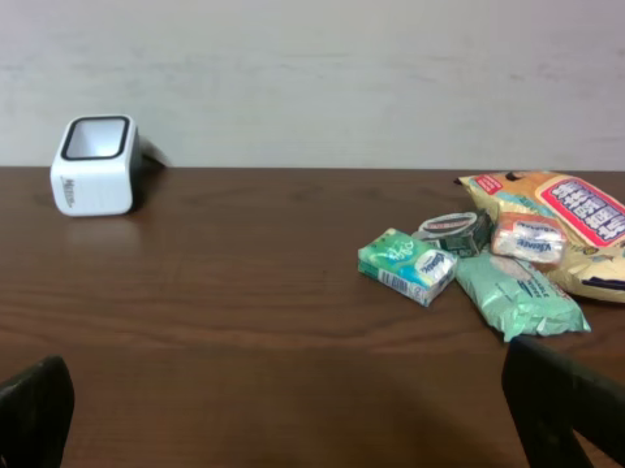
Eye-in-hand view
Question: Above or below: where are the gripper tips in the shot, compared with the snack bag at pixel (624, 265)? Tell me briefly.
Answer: In the shot, the gripper tips are below the snack bag at pixel (624, 265).

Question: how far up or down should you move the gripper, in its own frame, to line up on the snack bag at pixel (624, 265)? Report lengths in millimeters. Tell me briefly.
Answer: You'd move 88 millimetres down.

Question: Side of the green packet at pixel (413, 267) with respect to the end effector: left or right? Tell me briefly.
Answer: The green packet at pixel (413, 267)? right.

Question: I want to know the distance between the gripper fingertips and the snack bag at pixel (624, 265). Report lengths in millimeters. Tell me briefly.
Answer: Looks like 356 millimetres.

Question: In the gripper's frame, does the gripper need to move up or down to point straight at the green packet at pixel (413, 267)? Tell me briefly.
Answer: Go down.

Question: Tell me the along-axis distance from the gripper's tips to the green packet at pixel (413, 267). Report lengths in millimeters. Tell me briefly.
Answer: 249 millimetres from the fingertips.

